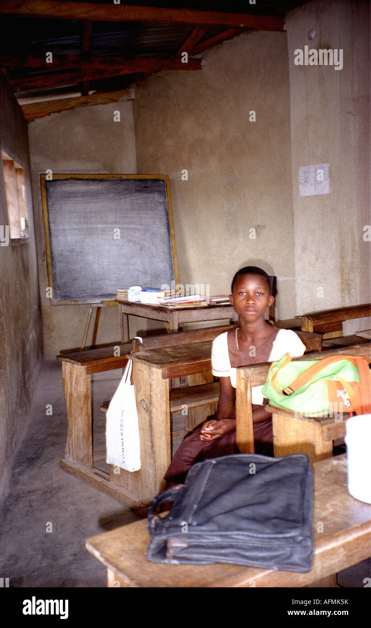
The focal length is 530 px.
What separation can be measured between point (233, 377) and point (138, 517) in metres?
0.92

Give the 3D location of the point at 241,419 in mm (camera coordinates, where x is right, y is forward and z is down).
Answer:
(222, 2117, 423)

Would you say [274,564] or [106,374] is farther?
[106,374]

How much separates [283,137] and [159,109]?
2271mm

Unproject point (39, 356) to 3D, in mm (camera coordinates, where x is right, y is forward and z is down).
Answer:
(-1675, 6109, 492)

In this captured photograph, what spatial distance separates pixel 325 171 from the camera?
4.01 metres

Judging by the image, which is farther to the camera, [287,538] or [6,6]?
[6,6]

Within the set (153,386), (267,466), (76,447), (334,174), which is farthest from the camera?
(334,174)

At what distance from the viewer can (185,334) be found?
296 centimetres

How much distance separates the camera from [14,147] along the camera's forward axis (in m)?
4.76

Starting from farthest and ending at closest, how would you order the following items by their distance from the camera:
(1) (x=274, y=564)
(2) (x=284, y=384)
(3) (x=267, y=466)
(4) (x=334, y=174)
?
(4) (x=334, y=174) → (2) (x=284, y=384) → (3) (x=267, y=466) → (1) (x=274, y=564)

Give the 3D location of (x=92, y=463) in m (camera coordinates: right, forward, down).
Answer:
(-0.58, 3.31, 0.93)

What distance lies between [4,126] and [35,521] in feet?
9.65

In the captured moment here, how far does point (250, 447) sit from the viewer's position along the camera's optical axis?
2113 millimetres

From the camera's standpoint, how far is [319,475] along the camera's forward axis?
1.55 m

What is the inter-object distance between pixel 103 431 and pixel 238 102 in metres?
3.19

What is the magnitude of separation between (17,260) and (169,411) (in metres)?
2.41

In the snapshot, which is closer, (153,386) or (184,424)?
(153,386)

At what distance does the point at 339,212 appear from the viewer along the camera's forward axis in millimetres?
3945

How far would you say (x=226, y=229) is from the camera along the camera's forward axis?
5.31m

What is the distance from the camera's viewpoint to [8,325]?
11.9 ft

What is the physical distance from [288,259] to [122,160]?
3177 mm

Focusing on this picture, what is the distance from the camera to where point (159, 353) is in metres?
2.69
